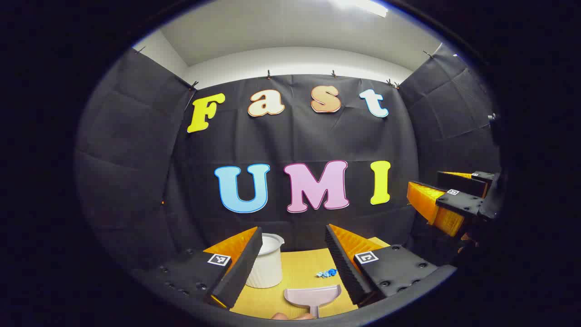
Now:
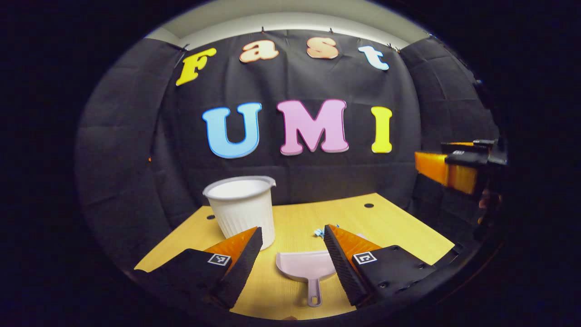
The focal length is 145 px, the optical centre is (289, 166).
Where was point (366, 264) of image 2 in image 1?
on the gripper
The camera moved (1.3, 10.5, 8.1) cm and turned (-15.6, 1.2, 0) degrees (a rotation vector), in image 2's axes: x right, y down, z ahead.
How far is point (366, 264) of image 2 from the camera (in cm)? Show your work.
In image 1: it moves with the camera, so can't triangulate
Depth ≈ 5.7 cm
